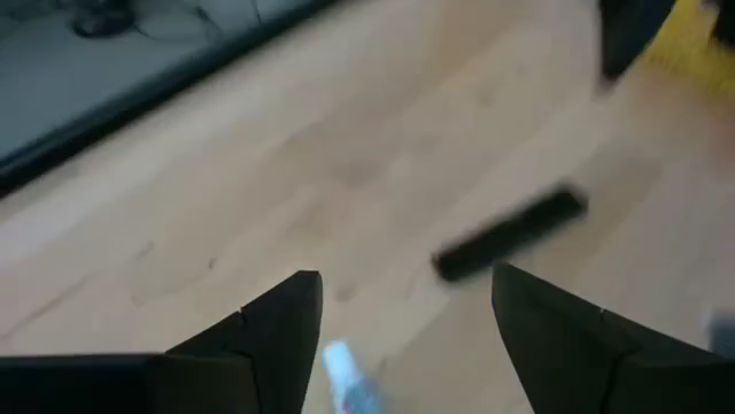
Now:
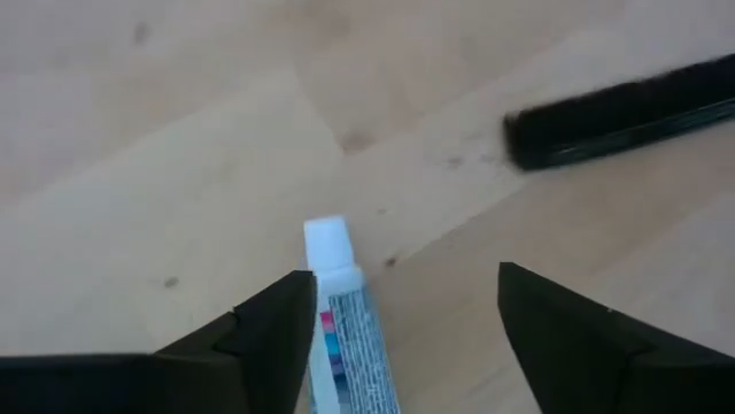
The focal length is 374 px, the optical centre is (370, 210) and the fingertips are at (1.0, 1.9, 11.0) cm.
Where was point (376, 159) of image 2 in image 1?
[361, 300]
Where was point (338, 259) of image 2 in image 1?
[347, 370]
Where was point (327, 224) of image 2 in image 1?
[337, 346]
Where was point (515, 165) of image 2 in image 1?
[444, 280]
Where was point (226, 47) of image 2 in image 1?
[261, 257]
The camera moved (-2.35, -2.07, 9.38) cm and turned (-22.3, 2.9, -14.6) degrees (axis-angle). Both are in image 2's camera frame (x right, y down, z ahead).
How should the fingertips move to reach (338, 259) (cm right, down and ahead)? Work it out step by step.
In image 1: (347, 370)
Lens distortion: small
Without the rotation = (347, 370) rotated by (22.3, -2.9, 14.6) degrees = (311, 205)
Shift in y = 205 - 259 = -54 px
Pixels from centre = 205 - 210 = -5 px
Depth = (focal length * move down - pixels from centre * move ahead) / shift = (374 * (-2.07) - (-5) * 9.38) / (-54) = (-774.18 - (-46.9)) / (-54) = -727.28 / (-54) = 13.5 cm
Right of the camera = (x - centre x) * depth / focal length = (338 - 370) * 13.5 / 374 = -1.2 cm
Down from the camera = (y - centre y) * depth / focal length = (259 - 210) * 13.5 / 374 = 1.8 cm
Offset = (right, down, depth) - fingertips = (-1.2, 1.8, 13.5) - (1.0, 1.9, 11.0) = (-2.2, -0.1, 2.5) cm
Between the fingers? no
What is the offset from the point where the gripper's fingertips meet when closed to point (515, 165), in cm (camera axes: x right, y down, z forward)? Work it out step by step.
In image 1: (444, 280)
Lens distortion: small
Without the rotation = (444, 280) rotated by (22.3, -2.9, 14.6) degrees = (423, 148)
Shift in x = 423 - 515 = -92 px
Pixels from centre = 423 - 370 = 53 px
Depth = (focal length * move right - pixels from centre * move ahead) / shift = (374 * (-2.35) - 53 * 9.38) / (-92) = (-878.9 - 497.14) / (-92) = -1376.04 / (-92) = 15.0 cm
Right of the camera = (x - centre x) * depth / focal length = (515 - 370) * 15.0 / 374 = 5.8 cm
Down from the camera = (y - centre y) * depth / focal length = (165 - 210) * 15.0 / 374 = -1.8 cm
Offset = (right, down, depth) - fingertips = (5.8, -1.8, 15.0) - (1.0, 1.9, 11.0) = (4.8, -3.7, 4.0) cm
Between the fingers? no
